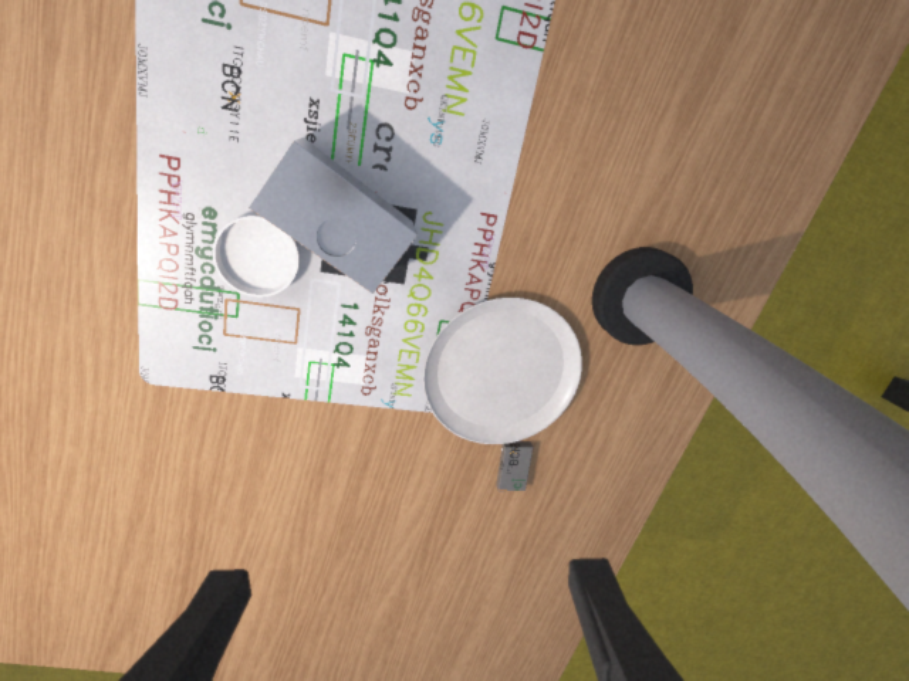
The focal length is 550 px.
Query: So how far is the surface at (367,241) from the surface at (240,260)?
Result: About 4.7 inches
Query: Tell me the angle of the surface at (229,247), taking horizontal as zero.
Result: About 1°
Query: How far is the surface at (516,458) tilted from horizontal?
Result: About 0°
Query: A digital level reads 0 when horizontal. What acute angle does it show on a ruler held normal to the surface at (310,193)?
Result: About 90°
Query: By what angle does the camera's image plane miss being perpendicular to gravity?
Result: About 24°
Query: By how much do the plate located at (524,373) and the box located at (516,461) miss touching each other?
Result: About 0.2 inches
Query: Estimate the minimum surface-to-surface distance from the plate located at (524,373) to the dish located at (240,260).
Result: About 5.1 inches
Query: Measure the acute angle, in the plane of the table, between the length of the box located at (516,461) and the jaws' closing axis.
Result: About 83°
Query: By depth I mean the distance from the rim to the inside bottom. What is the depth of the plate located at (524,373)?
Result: About 0.4 inches
